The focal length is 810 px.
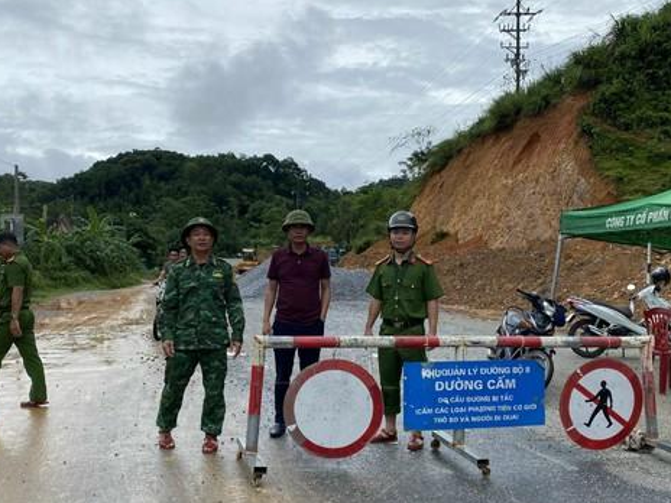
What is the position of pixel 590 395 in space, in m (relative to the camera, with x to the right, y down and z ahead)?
(1.96, 1.11, 6.19)

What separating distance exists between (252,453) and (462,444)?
1636mm

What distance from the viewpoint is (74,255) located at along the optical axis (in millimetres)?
36844

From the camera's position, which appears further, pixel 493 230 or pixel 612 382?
pixel 493 230

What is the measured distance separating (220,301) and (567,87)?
28.6 meters

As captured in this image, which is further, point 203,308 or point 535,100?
point 535,100

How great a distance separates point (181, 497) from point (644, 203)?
7.21m

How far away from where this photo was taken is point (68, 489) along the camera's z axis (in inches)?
203

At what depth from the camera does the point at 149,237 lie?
209 feet

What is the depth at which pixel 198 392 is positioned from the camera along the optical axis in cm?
858

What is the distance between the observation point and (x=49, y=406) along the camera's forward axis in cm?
794

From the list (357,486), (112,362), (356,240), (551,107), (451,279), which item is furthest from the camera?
(356,240)

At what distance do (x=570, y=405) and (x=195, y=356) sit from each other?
9.50 feet

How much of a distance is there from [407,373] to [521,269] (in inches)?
828

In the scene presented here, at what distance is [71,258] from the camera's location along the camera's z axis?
3628 cm

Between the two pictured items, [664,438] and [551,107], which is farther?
[551,107]

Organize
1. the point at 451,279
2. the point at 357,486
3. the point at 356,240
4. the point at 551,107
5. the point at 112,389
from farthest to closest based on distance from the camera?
1. the point at 356,240
2. the point at 551,107
3. the point at 451,279
4. the point at 112,389
5. the point at 357,486

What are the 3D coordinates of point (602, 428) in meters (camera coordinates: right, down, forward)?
(2.05, 1.37, 6.20)

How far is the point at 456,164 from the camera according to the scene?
37830mm

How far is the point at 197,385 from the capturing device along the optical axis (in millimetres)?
8979

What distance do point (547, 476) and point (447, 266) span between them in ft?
79.2

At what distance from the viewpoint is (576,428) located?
613cm

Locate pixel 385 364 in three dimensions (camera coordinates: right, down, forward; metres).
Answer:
(0.39, 0.90, 6.36)
